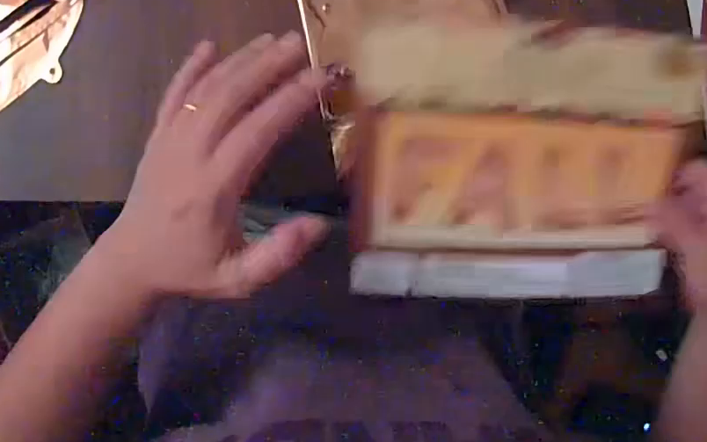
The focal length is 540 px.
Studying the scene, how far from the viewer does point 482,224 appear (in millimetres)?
296

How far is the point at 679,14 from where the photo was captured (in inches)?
13.58

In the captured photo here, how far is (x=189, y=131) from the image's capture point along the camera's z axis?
0.853ft

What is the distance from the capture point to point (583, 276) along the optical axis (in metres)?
0.303

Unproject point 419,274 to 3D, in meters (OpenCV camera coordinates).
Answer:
(0.037, 0.031, 0.305)

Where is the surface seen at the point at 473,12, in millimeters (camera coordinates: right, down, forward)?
(75, -128, 312)

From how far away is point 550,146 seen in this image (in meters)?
0.276

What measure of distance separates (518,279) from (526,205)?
45 millimetres

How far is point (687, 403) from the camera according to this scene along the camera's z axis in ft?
1.112

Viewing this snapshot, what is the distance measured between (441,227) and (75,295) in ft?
0.683

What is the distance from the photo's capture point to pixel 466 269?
0.996 ft

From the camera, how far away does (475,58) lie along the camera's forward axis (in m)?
0.257

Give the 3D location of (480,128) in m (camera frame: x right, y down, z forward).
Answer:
(0.066, -0.047, 0.273)

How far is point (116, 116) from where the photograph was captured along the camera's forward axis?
12.25 inches
